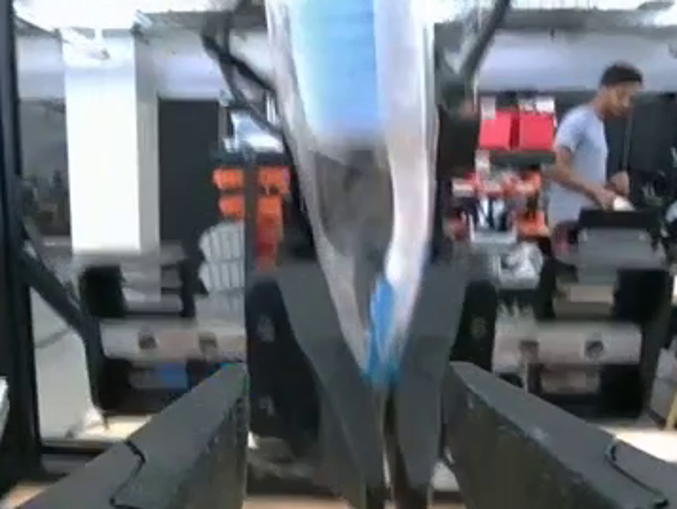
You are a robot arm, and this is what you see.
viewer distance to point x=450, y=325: 168 mm.
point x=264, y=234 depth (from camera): 2571 mm.
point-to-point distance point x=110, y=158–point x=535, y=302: 4737 mm.
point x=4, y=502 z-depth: 534 mm.
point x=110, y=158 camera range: 4526 mm.
